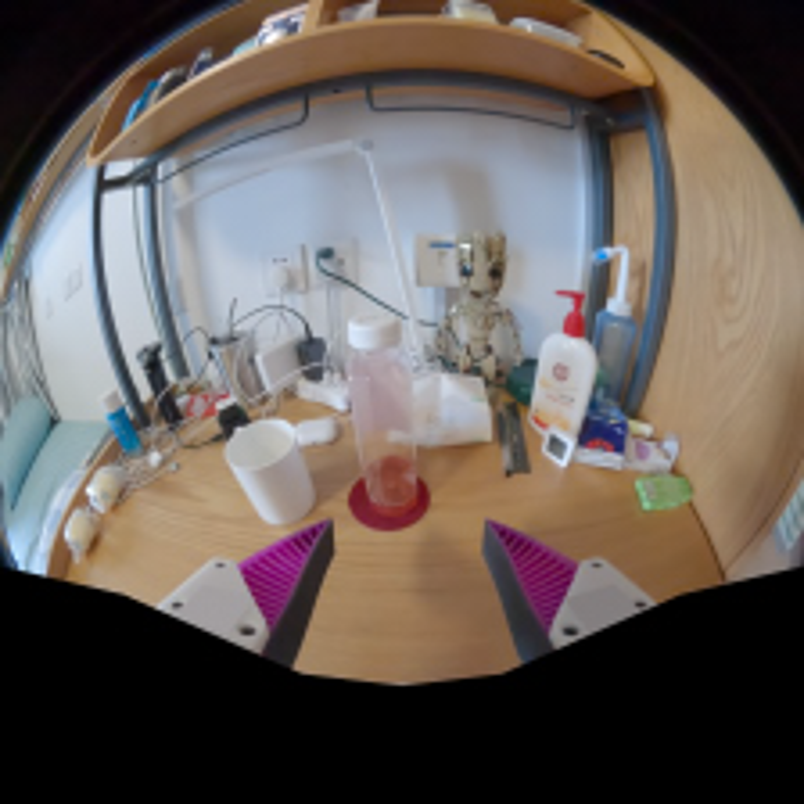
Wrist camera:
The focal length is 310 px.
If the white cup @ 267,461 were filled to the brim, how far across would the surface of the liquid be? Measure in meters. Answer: 0.073
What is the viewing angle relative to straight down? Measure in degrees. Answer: 56
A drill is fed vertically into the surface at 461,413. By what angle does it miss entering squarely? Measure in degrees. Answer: 70
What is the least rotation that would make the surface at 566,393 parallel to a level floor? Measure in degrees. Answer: 90
